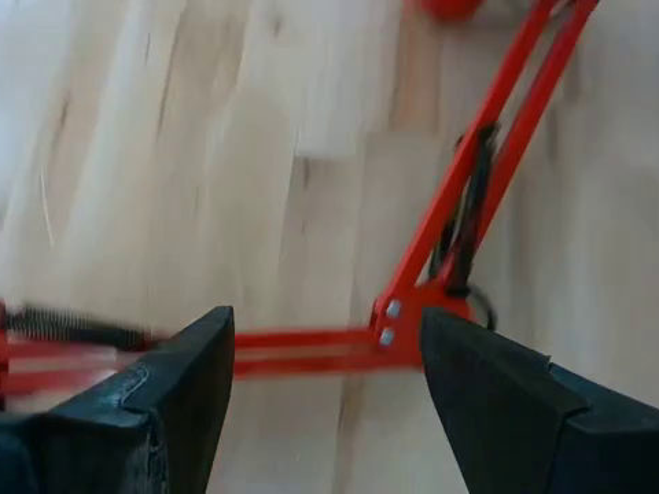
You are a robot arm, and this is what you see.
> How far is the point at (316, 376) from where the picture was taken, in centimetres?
24.5 cm
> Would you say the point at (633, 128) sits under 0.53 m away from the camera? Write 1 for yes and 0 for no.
1
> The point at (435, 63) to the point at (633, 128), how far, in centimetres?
12.7 cm
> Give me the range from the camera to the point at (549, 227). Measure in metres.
0.271 m
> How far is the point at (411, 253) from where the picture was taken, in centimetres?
23.1 cm
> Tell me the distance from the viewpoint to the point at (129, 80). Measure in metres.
0.287 m
